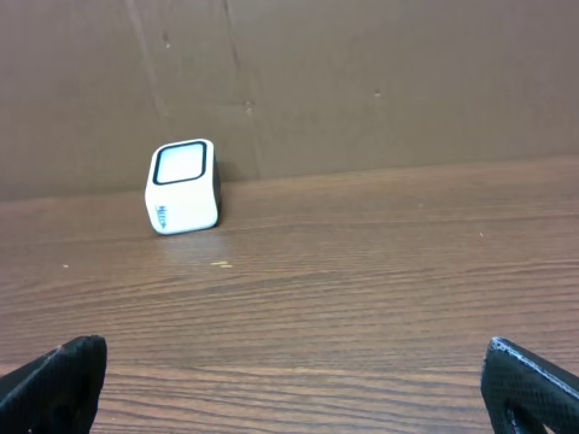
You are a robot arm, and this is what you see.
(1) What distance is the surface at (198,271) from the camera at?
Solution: about 44.0 cm
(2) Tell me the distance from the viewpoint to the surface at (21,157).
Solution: about 70.3 cm
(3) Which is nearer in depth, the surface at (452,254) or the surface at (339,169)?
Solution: the surface at (452,254)
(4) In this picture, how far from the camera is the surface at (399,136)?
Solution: about 58.5 cm
